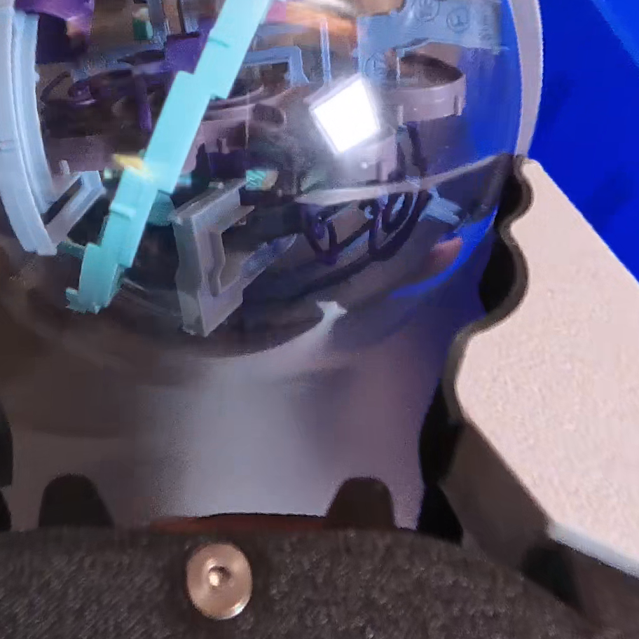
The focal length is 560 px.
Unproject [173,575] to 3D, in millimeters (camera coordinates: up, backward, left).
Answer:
(-22, -55, 14)

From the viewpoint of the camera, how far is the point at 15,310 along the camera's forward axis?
120 mm

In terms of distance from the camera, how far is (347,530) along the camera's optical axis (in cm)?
6.0

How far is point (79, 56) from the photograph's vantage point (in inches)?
3.76

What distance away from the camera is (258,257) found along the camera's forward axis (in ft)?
0.369

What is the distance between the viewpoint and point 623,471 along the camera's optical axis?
0.074 m

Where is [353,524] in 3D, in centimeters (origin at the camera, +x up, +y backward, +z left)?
(-2.0, -6.5, -0.3)

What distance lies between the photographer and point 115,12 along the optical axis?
9.4 cm

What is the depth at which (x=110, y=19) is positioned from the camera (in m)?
0.094

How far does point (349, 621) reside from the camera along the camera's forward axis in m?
0.055

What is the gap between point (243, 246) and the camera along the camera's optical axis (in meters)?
0.110
